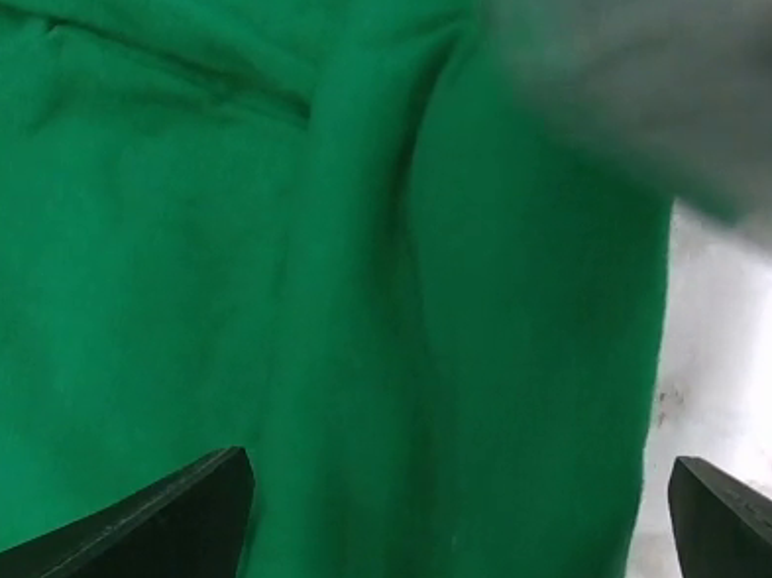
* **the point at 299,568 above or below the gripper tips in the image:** below
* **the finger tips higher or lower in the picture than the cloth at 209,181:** lower
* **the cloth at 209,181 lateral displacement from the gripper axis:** 5.5 centimetres left
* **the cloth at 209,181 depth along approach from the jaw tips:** 6.1 centimetres
